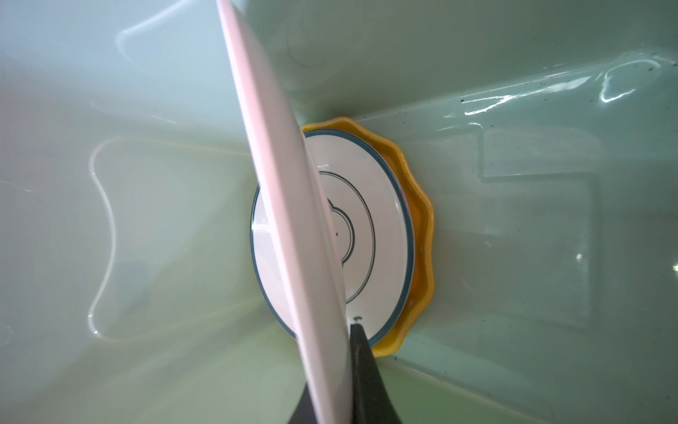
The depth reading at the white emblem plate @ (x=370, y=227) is 7 in.
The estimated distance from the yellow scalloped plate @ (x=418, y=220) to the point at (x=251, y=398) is 7 in.
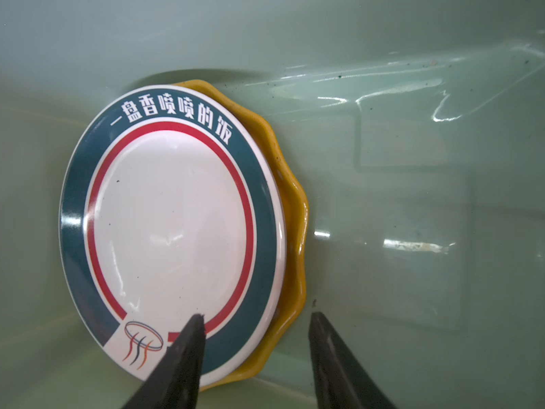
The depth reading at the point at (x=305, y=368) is 6 in.
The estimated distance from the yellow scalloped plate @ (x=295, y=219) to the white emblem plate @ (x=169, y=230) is 4 in.
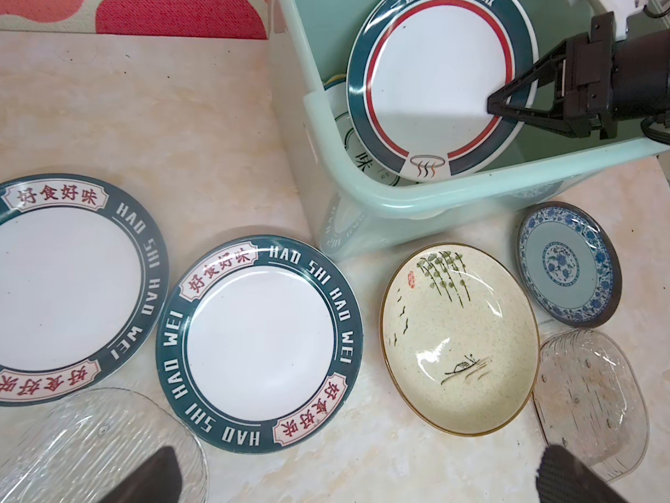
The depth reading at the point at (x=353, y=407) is 14 in.
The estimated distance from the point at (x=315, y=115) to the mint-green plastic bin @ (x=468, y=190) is 4 in.
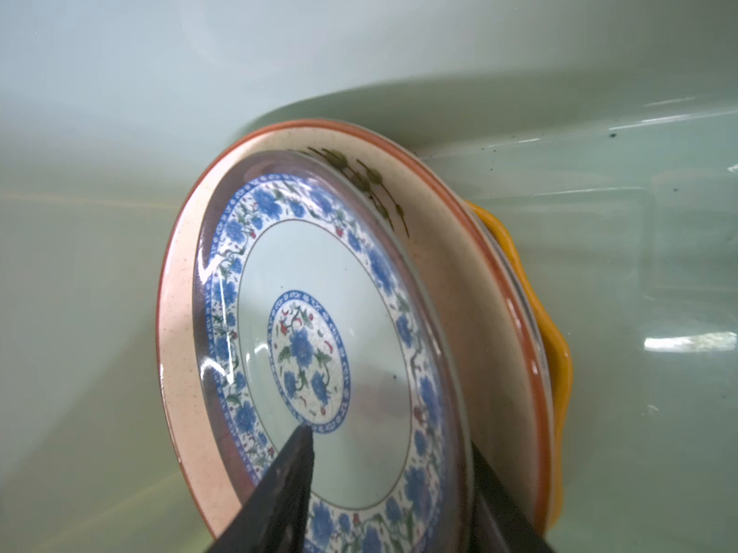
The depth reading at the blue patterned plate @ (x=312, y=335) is 5 in.
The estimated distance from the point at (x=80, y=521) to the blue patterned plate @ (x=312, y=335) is 6 in.
